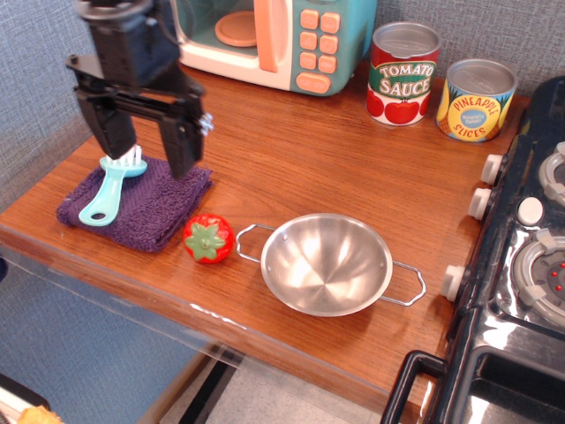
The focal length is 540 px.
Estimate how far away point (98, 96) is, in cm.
34.6
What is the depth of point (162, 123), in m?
0.323
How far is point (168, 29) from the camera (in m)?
0.326
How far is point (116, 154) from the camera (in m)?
0.375
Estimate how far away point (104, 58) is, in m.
0.314
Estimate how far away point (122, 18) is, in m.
0.286
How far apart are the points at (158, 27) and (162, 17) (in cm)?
0.7
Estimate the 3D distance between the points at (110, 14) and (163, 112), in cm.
6.6
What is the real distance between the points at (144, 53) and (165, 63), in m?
0.022
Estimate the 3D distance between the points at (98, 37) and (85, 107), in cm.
5.7
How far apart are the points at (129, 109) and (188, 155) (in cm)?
4.7
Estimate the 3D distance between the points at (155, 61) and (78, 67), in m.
0.054
